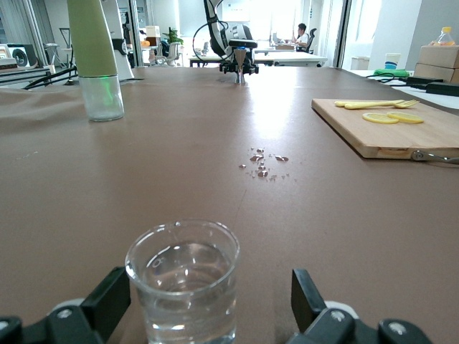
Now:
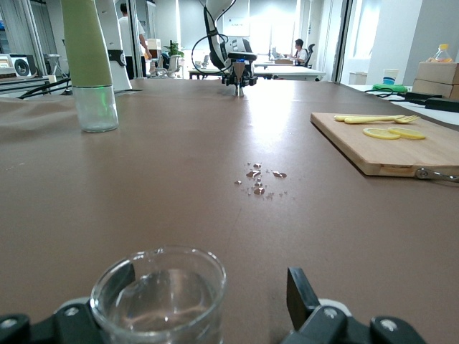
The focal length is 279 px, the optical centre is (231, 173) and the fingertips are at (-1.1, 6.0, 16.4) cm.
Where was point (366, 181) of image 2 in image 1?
[364, 163]
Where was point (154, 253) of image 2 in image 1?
[173, 225]
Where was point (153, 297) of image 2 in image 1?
[175, 264]
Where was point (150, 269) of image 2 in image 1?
[171, 240]
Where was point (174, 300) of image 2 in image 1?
[194, 267]
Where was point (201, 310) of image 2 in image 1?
[219, 275]
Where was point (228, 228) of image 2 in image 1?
[235, 207]
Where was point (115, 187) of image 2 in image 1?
[126, 173]
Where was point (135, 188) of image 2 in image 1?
[144, 173]
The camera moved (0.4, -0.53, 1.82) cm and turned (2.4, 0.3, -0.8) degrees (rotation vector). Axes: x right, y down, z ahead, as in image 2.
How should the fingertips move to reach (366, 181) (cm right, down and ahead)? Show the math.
Match in image 1: (364, 163)
Lens distortion: small
With the camera's turn undone = (364, 163) rotated by (-2.4, -0.3, 0.8) degrees = (362, 177)
Shift in x = 362 - 366 = -4 px, too small to triangulate
Estimated depth ≈ 33.5 cm
Right of the camera = (x - centre x) × depth / focal length = (366 - 231) × 33.5 / 279 = 16.2 cm
Down from the camera = (y - centre y) × depth / focal length = (181 - 173) × 33.5 / 279 = 1.0 cm
Offset = (right, down, depth) - fingertips = (16.2, 1.0, 33.5) - (-1.1, 6.0, 16.4) = (17.3, -5.0, 17.1) cm
Would the fingertips close on that exact spot? no
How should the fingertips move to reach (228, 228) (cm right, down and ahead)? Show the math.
Match in image 1: (235, 207)
Lens distortion: small
With the camera's turn undone = (235, 207) rotated by (-2.4, -0.3, 0.8) degrees = (233, 219)
Shift in y = 219 - 228 = -9 px, too small to triangulate
Estimated depth ≈ 24.2 cm
Right of the camera = (x - centre x) × depth / focal length = (228 - 231) × 24.2 / 279 = -0.3 cm
Down from the camera = (y - centre y) × depth / focal length = (228 - 173) × 24.2 / 279 = 4.8 cm
Offset = (right, down, depth) - fingertips = (-0.3, 4.8, 24.2) - (-1.1, 6.0, 16.4) = (0.8, -1.2, 7.8) cm
Would the fingertips close on that exact spot? no
